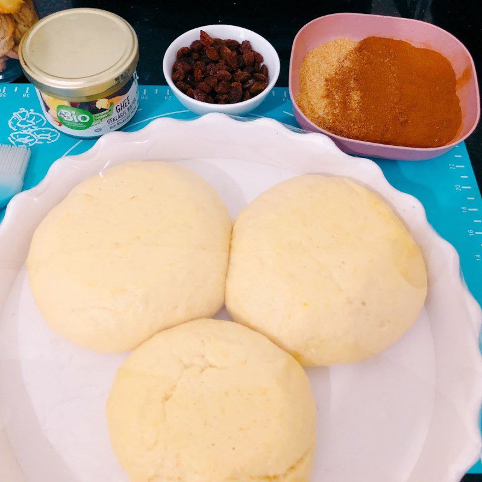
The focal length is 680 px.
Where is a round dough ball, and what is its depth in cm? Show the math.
Location: (130, 255)
Edges: (40, 309), (222, 203)
Apparent span = √((222 - 40)² + (309 - 203)²) = 211 px
Real span ≈ 14.5 cm
Distance from the camera = focal length × real span / apparent span = 680 × 14.5 / 211 = 46.7 cm
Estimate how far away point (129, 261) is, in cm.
46.2
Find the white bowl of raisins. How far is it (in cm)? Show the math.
Location: (220, 69)
Edges: (162, 68), (278, 70)
Apparent span = √((278 - 162)² + (70 - 68)²) = 116 px
Real span ≈ 9.8 cm
Distance from the camera = focal length × real span / apparent span = 680 × 9.8 / 116 = 57.4 cm
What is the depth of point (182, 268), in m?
0.462
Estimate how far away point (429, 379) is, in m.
0.481
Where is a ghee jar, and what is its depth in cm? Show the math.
Location: (82, 70)
Edges: (59, 12), (108, 131)
Apparent span = √((108 - 59)² + (131 - 12)²) = 129 px
Real span ≈ 10.1 cm
Distance from the camera = focal length × real span / apparent span = 680 × 10.1 / 129 = 53.2 cm
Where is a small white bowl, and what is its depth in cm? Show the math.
Location: (222, 34)
Edges: (164, 70), (279, 63)
Apparent span = √((279 - 164)² + (70 - 63)²) = 115 px
Real span ≈ 9.9 cm
Distance from the camera = focal length × real span / apparent span = 680 × 9.9 / 115 = 58.5 cm
